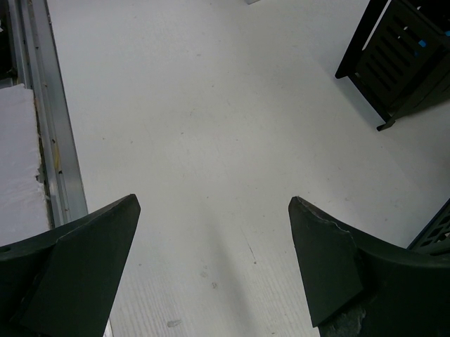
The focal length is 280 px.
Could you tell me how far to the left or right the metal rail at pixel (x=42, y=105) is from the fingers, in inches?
My estimate is 10.0 in left.
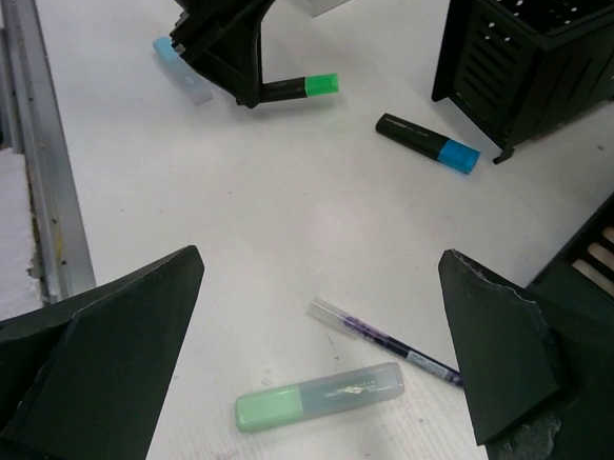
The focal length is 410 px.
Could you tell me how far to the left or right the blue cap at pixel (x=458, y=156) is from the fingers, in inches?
My estimate is 4.7 in right.
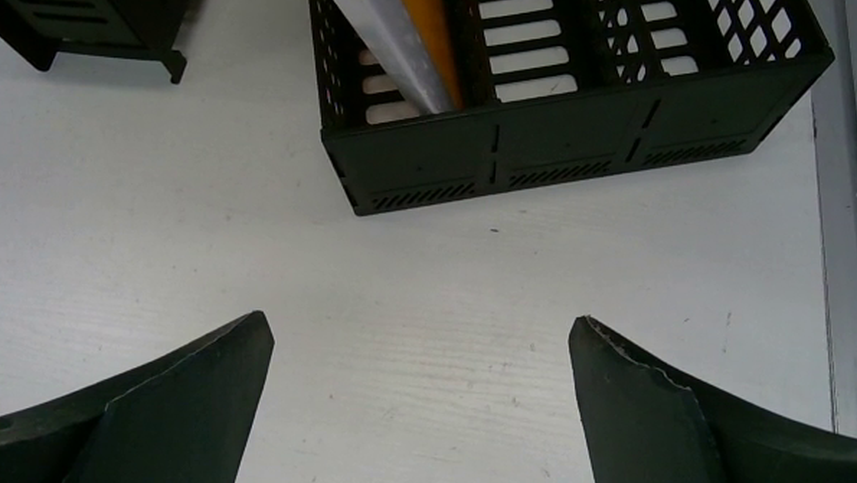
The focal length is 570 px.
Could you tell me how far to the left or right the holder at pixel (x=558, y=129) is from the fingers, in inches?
My estimate is 2.5 in right.
